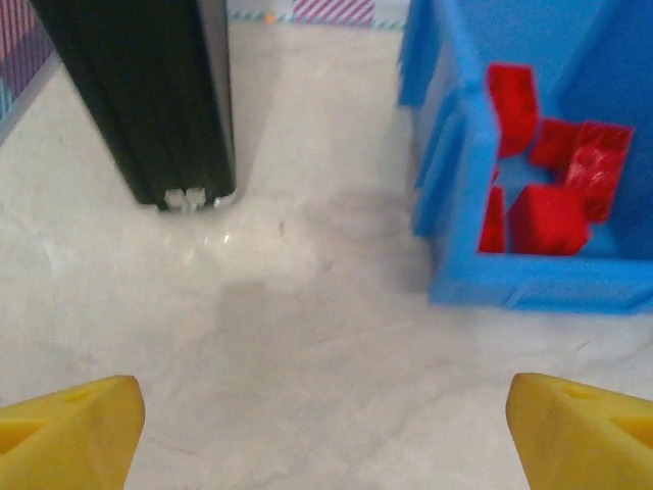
[request] Please estimate how far pixel (602, 280) lies from pixel (201, 224). (Unit: millimeters) Roughly is fine. Return JSON.
[reply] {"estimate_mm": 233}
[request] Estimate the camera's range to pixel (602, 280). (Unit: millimeters) Roughly is fine. Return JSON.
[reply] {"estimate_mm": 194}
[request] What's the spatial distance between pixel (162, 265) and pixel (251, 210)? (Unit: millimeters) Roughly is fine. Return JSON.
[reply] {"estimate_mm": 68}
